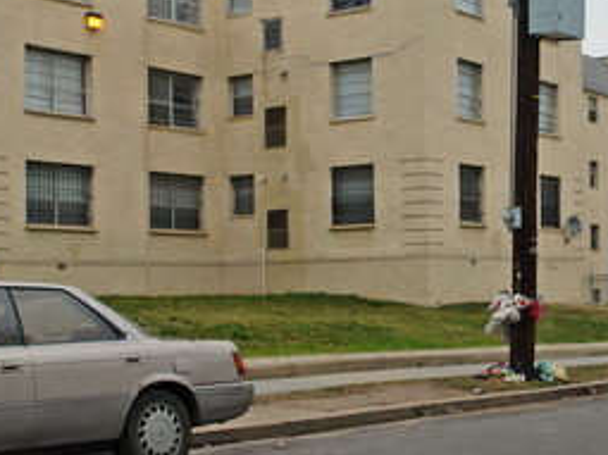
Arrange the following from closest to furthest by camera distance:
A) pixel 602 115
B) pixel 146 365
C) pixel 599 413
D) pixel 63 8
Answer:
pixel 146 365, pixel 599 413, pixel 63 8, pixel 602 115

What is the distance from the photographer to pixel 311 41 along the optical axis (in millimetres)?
35224

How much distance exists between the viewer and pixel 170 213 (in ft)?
116

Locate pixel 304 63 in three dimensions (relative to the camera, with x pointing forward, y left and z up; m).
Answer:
(35.30, 0.00, 4.34)

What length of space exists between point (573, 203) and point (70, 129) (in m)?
15.4

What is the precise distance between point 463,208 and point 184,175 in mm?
7422

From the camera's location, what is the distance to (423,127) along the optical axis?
33308 mm

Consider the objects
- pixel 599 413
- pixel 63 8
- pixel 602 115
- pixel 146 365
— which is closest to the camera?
pixel 146 365

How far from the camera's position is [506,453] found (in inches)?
445

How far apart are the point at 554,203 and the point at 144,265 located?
12.3 m

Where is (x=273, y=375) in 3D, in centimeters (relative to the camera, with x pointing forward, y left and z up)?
(1792, 41, -193)

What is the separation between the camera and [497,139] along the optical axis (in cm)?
3605

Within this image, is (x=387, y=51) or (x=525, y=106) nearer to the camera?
(x=525, y=106)

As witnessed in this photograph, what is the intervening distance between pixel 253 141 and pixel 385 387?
19.9 metres

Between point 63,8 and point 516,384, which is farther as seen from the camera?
point 63,8

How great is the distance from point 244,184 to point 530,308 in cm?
1971

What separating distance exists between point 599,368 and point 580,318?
46.1 ft

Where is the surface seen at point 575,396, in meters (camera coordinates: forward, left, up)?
(17.64, -3.53, -2.19)

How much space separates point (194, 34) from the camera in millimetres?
35808

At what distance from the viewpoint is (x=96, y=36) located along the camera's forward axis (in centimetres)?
3256

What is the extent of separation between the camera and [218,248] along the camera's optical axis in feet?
120

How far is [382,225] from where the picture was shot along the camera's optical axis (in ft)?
112

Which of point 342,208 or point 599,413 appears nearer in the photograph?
point 599,413
